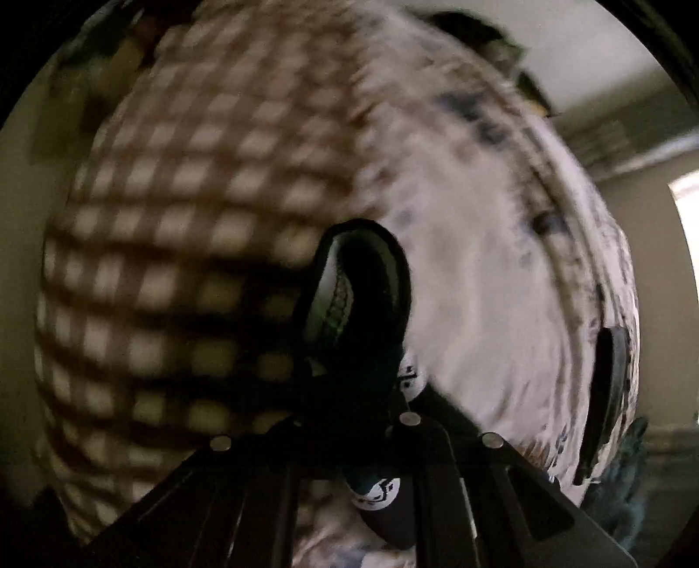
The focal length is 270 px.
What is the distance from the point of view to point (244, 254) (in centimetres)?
13.7

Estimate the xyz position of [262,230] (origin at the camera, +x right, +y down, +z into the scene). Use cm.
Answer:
(-4.9, -3.8, 14.2)

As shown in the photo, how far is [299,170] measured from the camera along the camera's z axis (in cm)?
15.5

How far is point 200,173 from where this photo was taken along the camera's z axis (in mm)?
129

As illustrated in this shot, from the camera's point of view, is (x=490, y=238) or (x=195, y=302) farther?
(x=490, y=238)

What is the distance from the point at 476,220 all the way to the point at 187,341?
24.2 cm

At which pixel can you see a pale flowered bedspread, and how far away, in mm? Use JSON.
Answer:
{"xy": [472, 280], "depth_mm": 204}

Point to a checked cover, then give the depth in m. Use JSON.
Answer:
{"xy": [183, 209], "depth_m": 0.123}

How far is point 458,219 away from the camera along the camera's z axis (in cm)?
20.6

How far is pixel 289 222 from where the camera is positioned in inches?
5.87

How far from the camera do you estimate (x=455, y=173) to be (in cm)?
21.5

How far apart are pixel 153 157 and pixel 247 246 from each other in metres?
0.091

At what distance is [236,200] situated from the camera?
13.7 cm

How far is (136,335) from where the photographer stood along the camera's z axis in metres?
0.107

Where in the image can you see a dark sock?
(362, 280)

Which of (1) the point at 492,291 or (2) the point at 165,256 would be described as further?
(1) the point at 492,291

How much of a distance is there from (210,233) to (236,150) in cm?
5.8

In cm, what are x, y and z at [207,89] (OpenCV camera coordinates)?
(-10.5, -15.5, 13.1)

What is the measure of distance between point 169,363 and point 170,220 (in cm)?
7.8

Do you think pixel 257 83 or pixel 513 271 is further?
pixel 513 271
